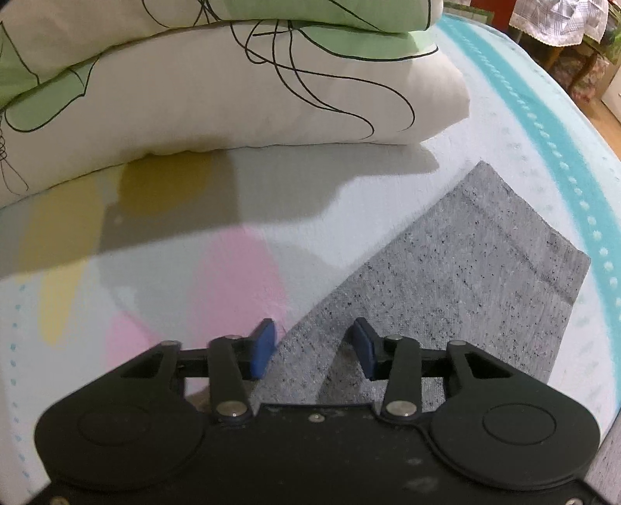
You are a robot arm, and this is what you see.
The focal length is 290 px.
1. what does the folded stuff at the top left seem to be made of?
it looks like it's made of fabric.
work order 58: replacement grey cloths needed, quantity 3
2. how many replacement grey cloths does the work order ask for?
3 cloths
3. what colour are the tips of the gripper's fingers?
the fingertips are blue.
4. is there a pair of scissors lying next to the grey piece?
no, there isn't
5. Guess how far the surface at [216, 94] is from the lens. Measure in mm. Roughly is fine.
151
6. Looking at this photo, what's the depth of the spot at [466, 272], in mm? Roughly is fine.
169
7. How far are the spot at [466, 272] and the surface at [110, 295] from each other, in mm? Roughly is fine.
236
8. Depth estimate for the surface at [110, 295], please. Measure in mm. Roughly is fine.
159
